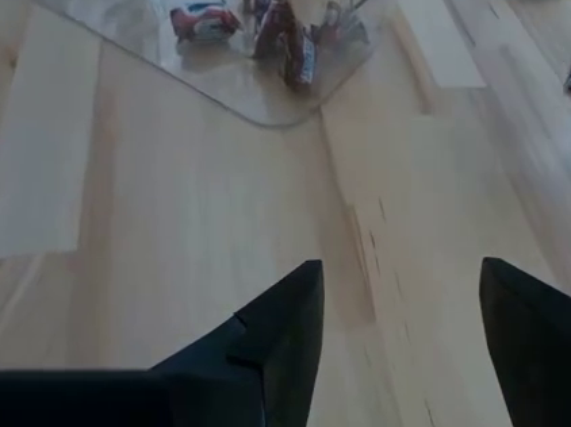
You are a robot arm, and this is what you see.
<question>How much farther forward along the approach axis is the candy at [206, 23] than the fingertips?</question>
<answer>22.0 cm</answer>
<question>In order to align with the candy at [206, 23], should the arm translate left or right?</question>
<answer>Left</answer>
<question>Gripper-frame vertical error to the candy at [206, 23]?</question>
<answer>6.5 cm up</answer>
